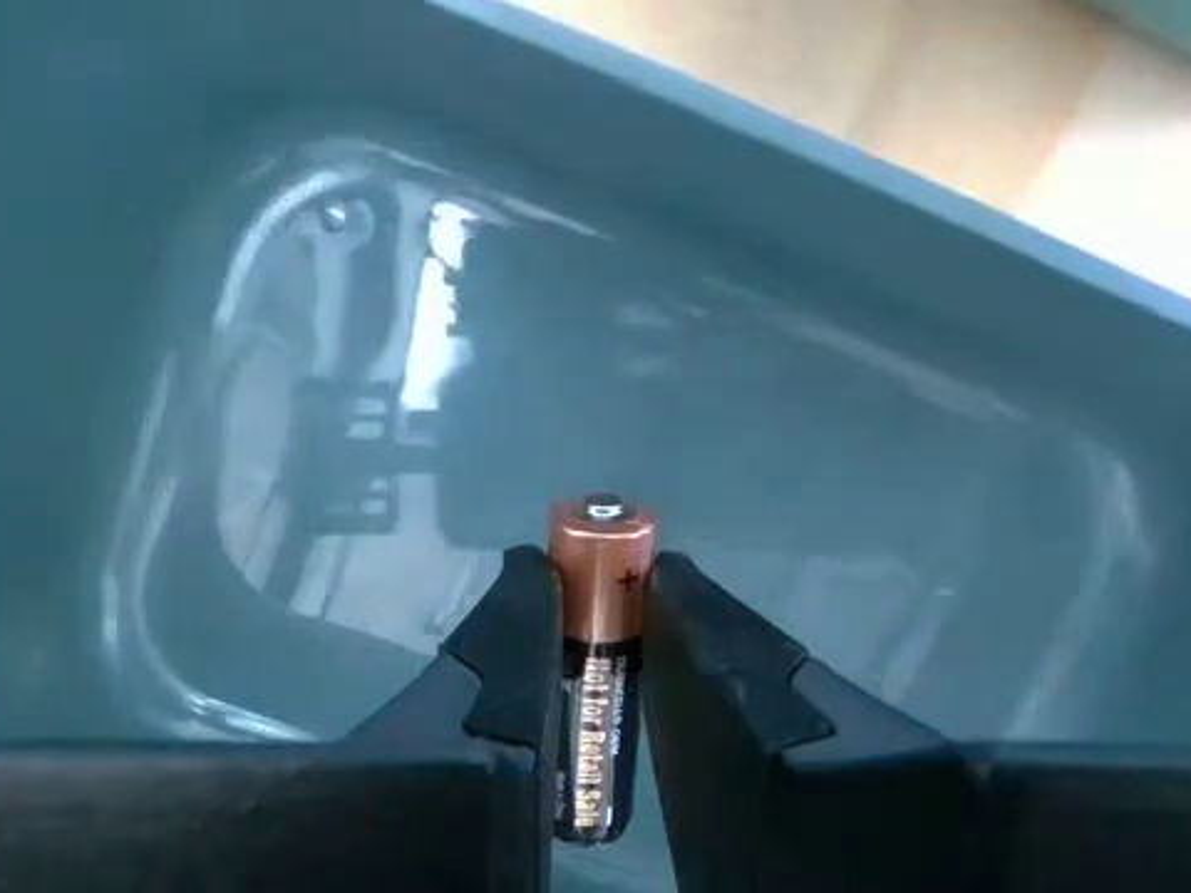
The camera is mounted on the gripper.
Prompt: The copper-topped battery at x=604, y=532: how wide? I need it in inches. Tell me briefly.
Response: The copper-topped battery at x=604, y=532: about 0.4 inches.

Prompt: Estimate how far from the lens the copper-topped battery at x=604, y=532 is. I need it in inches. Tell me briefly.
Response: Somewhere near 3.6 inches.

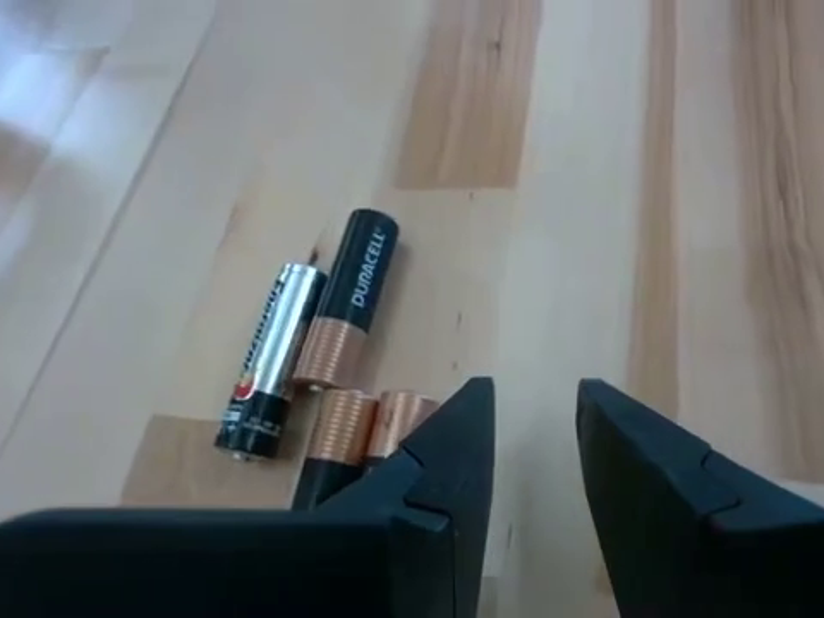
Prompt: The copper-tipped battery at x=330, y=357: how wide? I need it in inches. Tell me briefly.
Response: The copper-tipped battery at x=330, y=357: about 0.5 inches.

Prompt: Estimate how far from the lens the copper-tipped battery at x=330, y=357 is. I need it in inches. Tell me briefly.
Response: Somewhere near 5.2 inches.

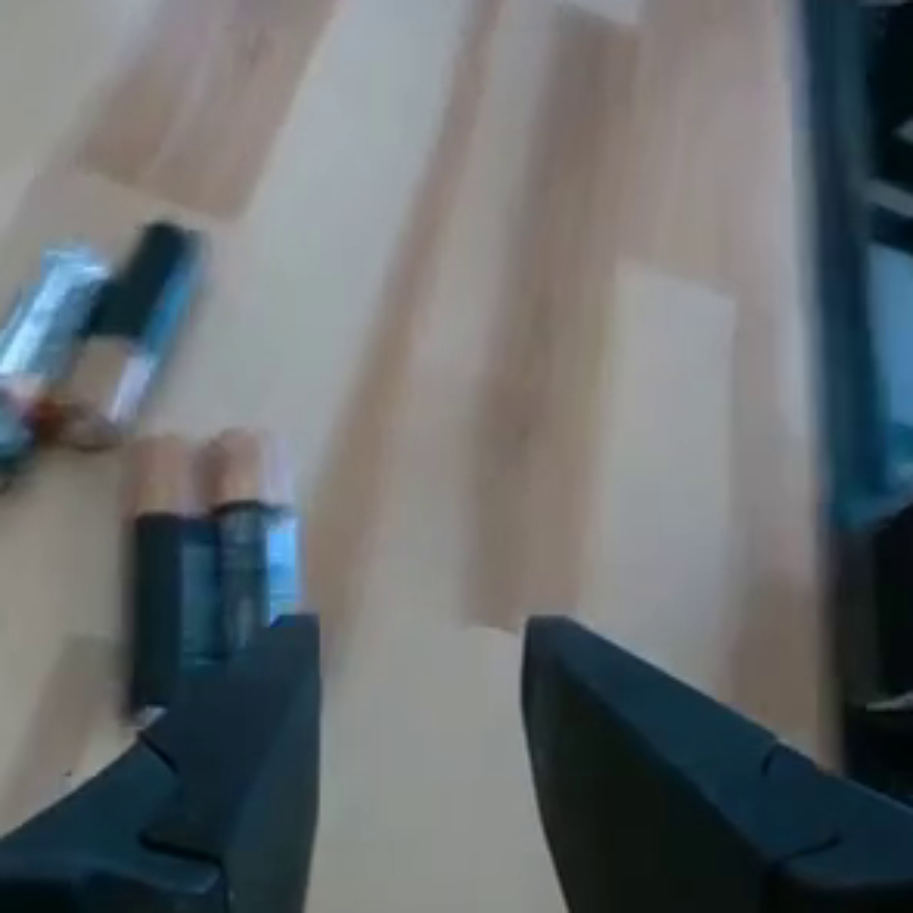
Prompt: Estimate how far from the lens the copper-tipped battery at x=150, y=293 is. I need it in inches. Tell me briefly.
Response: Somewhere near 7.4 inches.

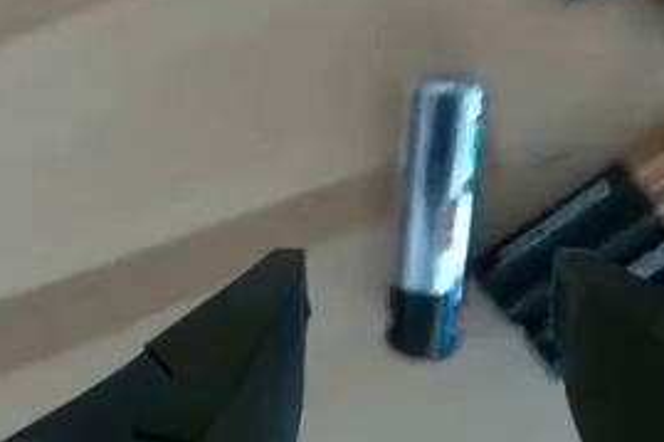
Prompt: Estimate how far from the lens the silvery-grey battery at x=443, y=146 is. I need it in inches. Tell me briefly.
Response: Somewhere near 5.4 inches.

